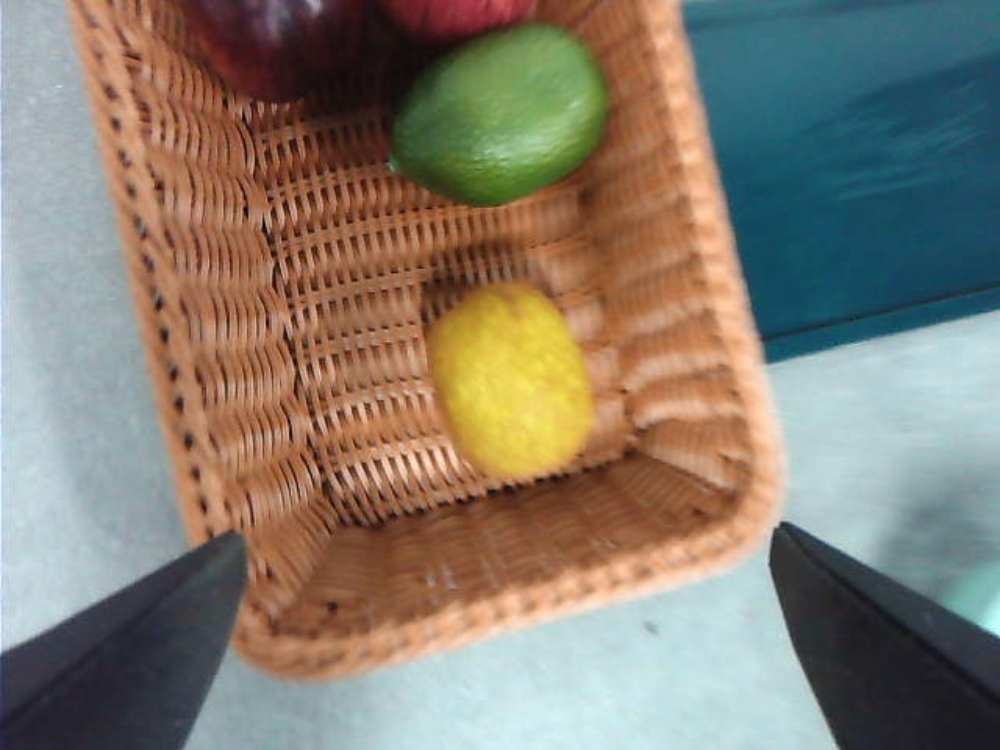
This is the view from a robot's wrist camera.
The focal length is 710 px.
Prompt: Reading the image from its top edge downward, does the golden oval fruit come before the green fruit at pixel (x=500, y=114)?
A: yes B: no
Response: B: no

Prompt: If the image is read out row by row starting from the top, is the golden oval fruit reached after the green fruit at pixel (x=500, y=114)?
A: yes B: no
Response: A: yes

